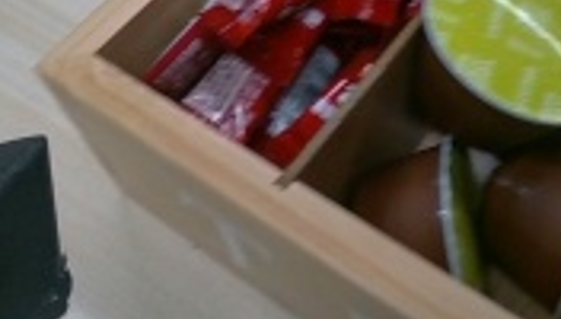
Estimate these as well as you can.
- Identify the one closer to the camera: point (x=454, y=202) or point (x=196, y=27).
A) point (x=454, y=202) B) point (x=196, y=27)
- A
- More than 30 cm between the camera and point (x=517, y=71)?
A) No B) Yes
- A
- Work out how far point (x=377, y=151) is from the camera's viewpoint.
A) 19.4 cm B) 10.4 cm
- A
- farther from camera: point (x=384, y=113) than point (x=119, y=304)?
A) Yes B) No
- B
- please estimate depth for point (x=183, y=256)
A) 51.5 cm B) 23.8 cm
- B
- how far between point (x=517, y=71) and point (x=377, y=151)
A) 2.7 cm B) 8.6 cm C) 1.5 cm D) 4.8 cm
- D
